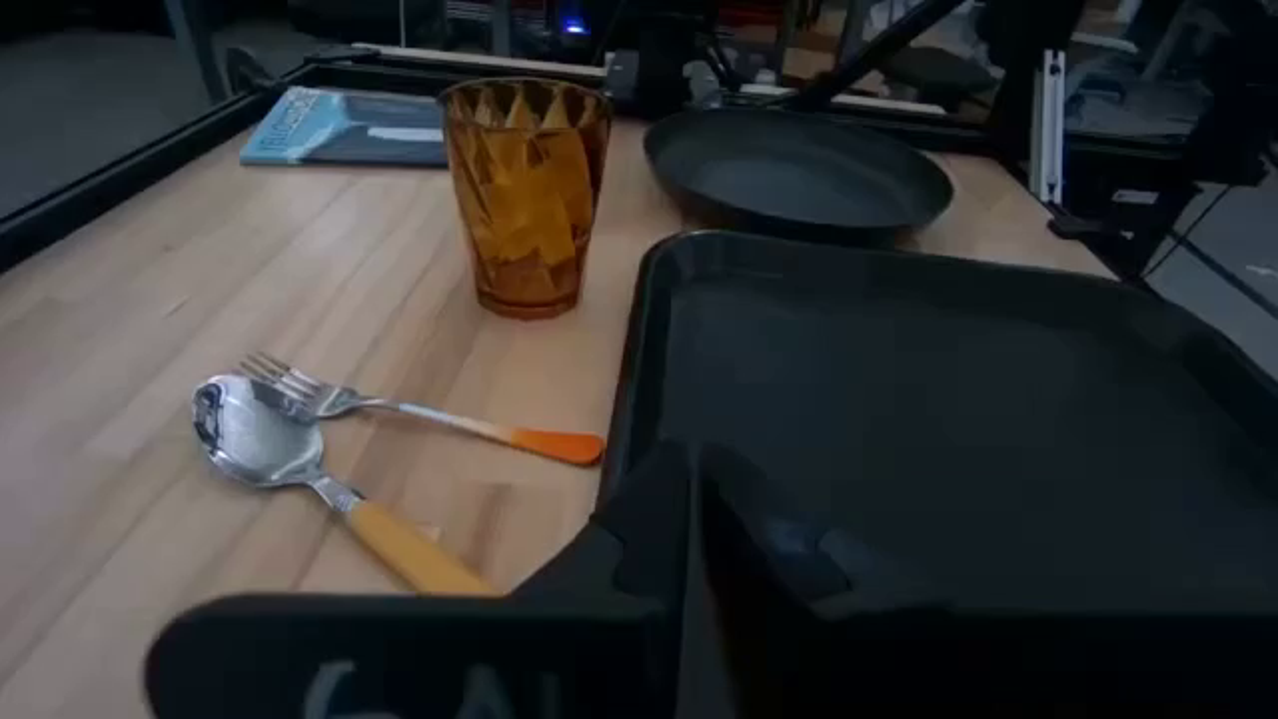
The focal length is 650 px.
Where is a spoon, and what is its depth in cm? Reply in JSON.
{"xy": [260, 436], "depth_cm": 26.0}
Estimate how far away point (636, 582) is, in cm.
6.1
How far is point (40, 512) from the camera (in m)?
0.240
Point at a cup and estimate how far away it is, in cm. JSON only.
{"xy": [516, 140], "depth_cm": 30.8}
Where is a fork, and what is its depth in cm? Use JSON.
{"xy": [330, 400], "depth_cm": 29.9}
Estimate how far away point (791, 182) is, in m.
0.565
